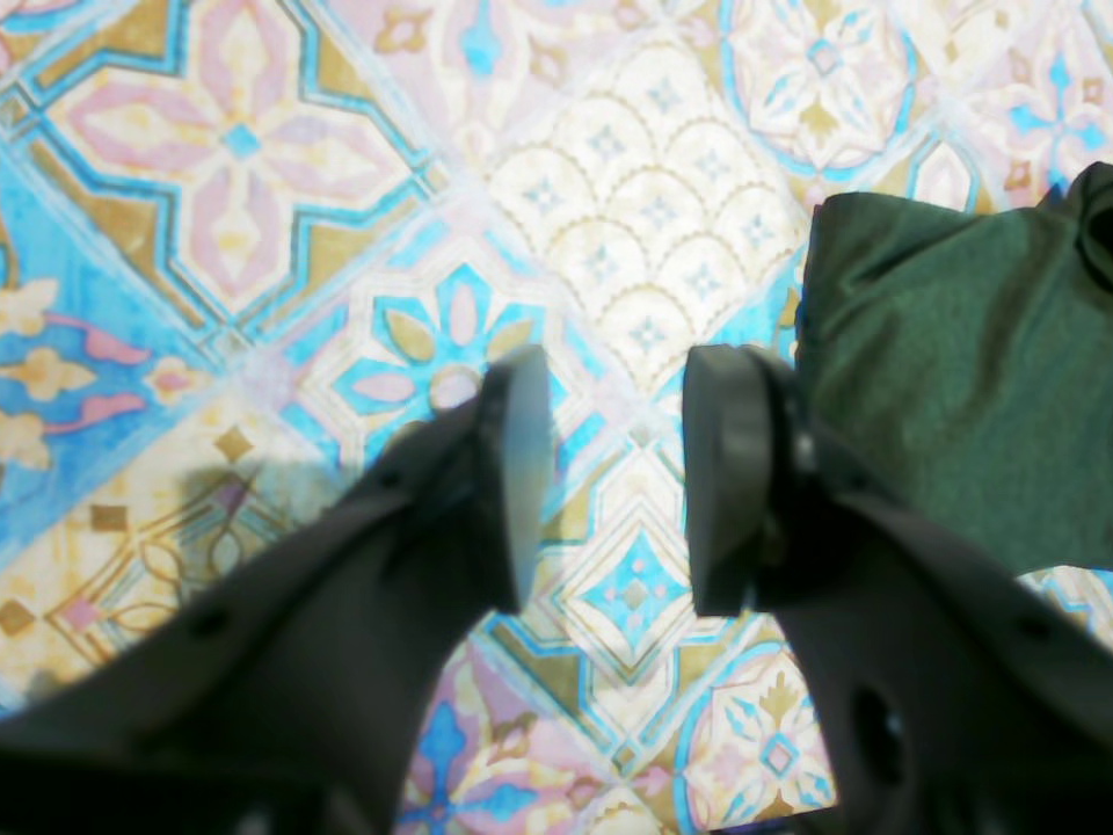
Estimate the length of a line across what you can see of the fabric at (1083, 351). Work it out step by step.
Physical size ≈ 17.4 cm
Edge pixels: (1083, 172), (1083, 566)
Apparent size = 566 - 172 = 394 px
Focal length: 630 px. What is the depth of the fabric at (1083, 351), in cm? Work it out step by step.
Distance = focal length * physical size / apparent size = 630 * 17.4 / 394 = 27.8 cm
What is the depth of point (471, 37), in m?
0.192
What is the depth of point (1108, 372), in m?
0.273
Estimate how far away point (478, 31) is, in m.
0.193
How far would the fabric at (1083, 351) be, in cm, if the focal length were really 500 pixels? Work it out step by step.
Distance = focal length * physical size / apparent size = 500 * 17.4 / 394 = 22.1 cm
